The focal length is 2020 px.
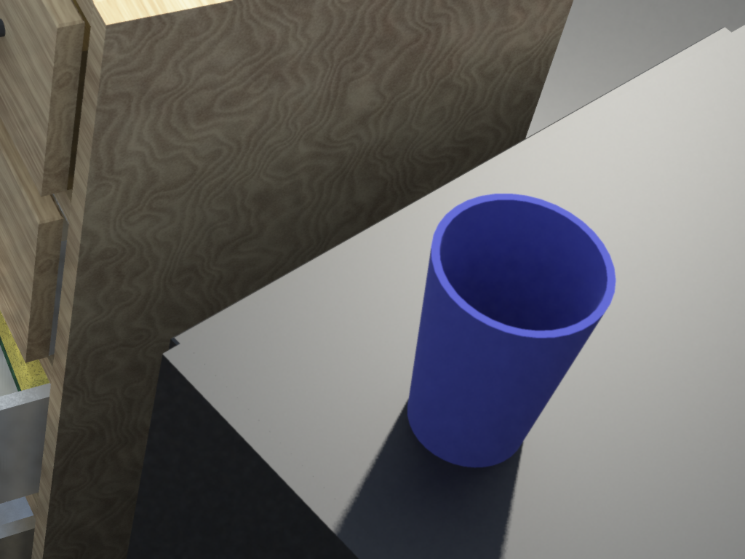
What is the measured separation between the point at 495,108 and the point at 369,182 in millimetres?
69

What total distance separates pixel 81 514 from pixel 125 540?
0.166 feet

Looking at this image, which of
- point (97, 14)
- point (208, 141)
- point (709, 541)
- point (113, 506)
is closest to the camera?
point (709, 541)

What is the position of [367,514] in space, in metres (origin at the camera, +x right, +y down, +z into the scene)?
(-0.002, 0.085, 0.732)

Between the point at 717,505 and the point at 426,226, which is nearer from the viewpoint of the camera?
the point at 717,505

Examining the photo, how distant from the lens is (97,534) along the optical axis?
1.094 m

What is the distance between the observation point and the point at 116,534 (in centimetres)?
110.4

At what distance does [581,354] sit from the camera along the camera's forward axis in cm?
80.2

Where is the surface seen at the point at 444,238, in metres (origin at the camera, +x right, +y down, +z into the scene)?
(0.025, -0.014, 0.710)

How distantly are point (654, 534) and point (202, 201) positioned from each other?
277 mm

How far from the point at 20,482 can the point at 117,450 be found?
62 millimetres

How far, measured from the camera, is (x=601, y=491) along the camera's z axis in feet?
2.490

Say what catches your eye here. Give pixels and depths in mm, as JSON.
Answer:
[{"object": "cup", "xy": [514, 284], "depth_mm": 749}]

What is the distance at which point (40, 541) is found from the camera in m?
1.082

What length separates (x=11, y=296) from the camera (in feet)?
3.194

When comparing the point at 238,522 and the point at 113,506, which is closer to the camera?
the point at 238,522

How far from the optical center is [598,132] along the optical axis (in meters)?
0.887

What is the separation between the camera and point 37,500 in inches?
42.28
